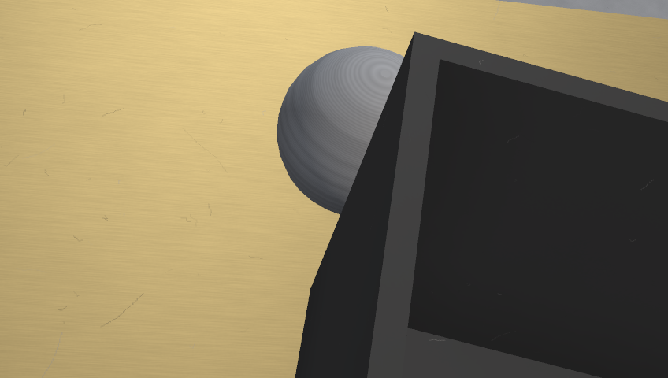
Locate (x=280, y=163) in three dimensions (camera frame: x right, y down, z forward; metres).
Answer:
(-0.018, -0.009, 0.554)

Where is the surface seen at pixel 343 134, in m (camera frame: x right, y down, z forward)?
(0.003, -0.017, 0.506)

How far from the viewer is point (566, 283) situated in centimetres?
49.2

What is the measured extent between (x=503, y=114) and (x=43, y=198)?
16.2 centimetres

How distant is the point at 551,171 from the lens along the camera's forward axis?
0.455 meters

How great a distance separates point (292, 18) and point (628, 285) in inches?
7.08

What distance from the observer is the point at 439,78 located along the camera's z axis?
17.09 inches

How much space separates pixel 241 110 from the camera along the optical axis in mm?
565

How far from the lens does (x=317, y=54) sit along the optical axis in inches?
23.31

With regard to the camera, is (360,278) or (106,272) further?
(106,272)

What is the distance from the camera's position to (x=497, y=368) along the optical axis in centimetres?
51.7

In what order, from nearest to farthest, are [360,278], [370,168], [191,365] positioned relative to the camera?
[360,278], [370,168], [191,365]

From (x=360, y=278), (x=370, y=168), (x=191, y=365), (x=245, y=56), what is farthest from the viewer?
(x=245, y=56)

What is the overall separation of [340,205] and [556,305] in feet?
0.252

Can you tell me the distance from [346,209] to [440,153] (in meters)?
0.039

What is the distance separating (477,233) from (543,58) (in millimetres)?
161

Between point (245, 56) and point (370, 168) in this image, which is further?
point (245, 56)

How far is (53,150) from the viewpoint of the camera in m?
0.533

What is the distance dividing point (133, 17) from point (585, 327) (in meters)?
0.199

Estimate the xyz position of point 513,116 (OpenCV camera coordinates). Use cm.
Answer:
(4.9, -2.0, 44.1)

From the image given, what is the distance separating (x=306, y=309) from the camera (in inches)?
20.32

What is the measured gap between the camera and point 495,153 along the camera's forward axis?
0.453 metres
